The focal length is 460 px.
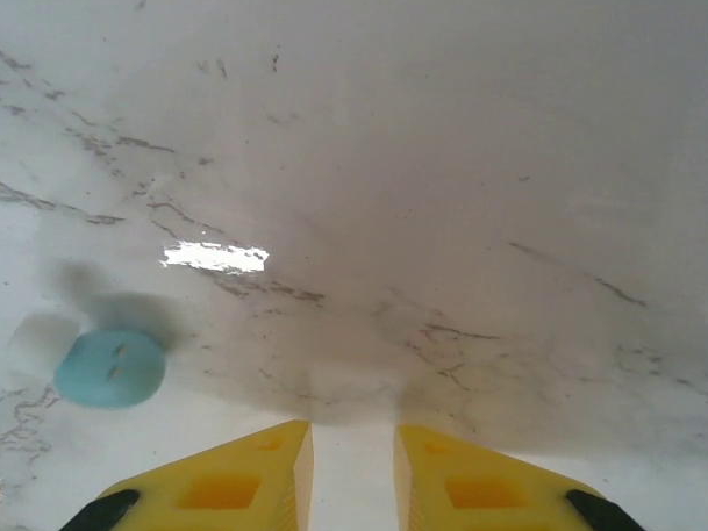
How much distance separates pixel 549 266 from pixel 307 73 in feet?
0.158

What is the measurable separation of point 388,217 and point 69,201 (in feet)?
0.191

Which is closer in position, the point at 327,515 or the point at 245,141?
the point at 245,141

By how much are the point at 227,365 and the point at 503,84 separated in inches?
2.89

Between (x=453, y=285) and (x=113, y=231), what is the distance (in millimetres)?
63

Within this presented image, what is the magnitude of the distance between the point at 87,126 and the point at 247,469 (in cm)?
6.2

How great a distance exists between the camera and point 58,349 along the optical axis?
101mm

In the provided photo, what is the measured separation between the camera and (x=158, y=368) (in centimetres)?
9.2

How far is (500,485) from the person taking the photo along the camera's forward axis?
7.0cm

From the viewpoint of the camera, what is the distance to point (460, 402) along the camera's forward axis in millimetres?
90

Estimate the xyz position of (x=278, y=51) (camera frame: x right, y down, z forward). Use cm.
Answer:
(-1.1, -3.0, 6.4)

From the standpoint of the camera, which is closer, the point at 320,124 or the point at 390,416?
the point at 320,124

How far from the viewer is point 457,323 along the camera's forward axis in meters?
0.081

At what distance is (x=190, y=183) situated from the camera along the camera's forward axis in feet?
0.251

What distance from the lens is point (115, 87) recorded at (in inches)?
2.78

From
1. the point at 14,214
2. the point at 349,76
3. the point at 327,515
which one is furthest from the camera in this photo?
the point at 327,515

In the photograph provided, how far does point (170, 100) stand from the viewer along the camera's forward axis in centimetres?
7.0

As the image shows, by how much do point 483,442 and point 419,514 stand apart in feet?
0.116

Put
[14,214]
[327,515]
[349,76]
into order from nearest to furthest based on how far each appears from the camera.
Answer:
[349,76]
[14,214]
[327,515]

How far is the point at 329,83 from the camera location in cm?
6.5

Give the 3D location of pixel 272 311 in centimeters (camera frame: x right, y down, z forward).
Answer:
(-1.5, 0.9, 8.6)

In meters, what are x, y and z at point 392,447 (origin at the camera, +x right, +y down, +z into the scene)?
(0.008, 0.040, 0.099)

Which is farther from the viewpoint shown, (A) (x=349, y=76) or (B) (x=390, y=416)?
(B) (x=390, y=416)
